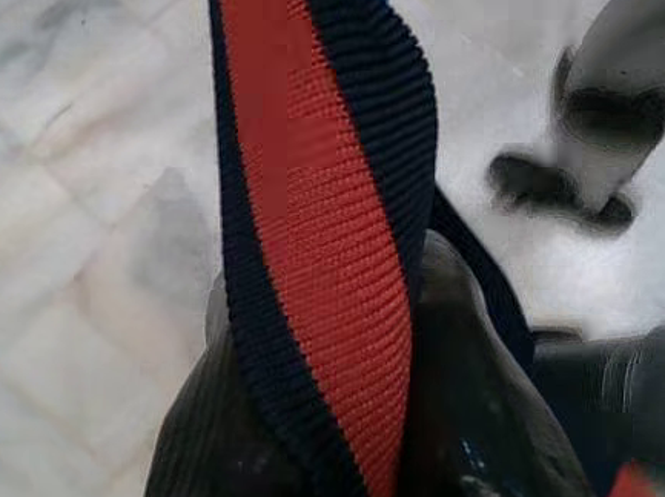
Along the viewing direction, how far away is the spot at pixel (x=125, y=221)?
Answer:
Approximately 92.3 centimeters.
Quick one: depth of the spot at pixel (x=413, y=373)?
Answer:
Close to 6.2 centimeters.
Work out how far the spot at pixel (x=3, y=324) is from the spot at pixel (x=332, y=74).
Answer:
About 100.1 centimeters, straight-line.
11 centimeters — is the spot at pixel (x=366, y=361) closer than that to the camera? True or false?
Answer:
true
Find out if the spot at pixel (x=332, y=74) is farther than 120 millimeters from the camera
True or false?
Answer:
false
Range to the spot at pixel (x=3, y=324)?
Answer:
It's about 91.4 centimeters away.
